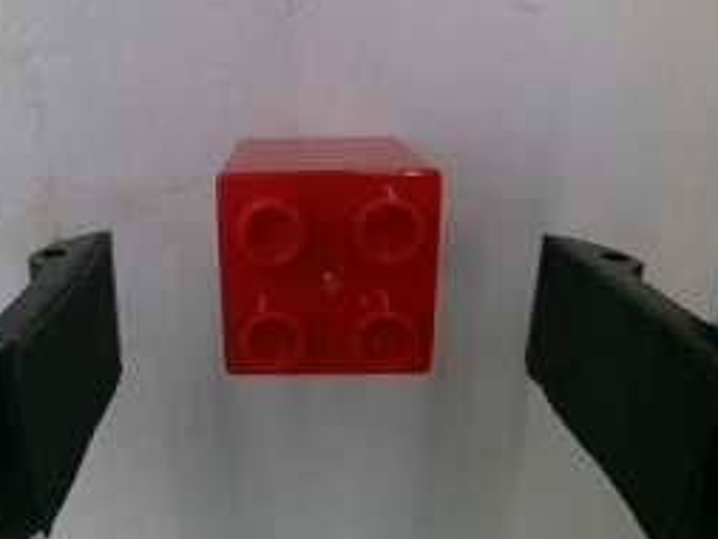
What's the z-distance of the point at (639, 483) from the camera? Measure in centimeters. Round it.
8 centimeters.
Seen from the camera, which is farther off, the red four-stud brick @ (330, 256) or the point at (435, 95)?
The point at (435, 95).
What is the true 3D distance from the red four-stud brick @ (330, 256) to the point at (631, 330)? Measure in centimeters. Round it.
4 centimeters.
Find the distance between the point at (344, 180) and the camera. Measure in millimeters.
86 millimeters.
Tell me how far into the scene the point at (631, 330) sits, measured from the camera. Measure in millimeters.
84 millimeters.
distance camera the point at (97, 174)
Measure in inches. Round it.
5 inches.
